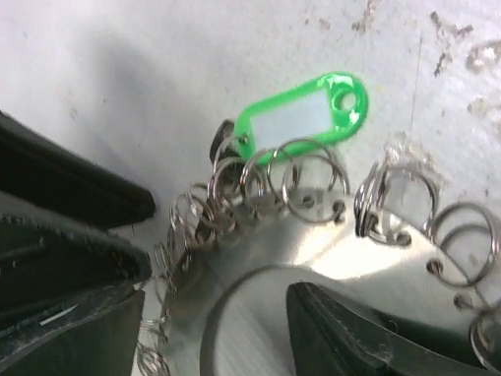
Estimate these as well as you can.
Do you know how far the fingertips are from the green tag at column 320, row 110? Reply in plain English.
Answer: The distance from the fingertips to the green tag at column 320, row 110 is 70 mm.
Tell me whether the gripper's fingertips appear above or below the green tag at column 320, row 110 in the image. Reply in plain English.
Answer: In the image, the gripper's fingertips are below the green tag at column 320, row 110.
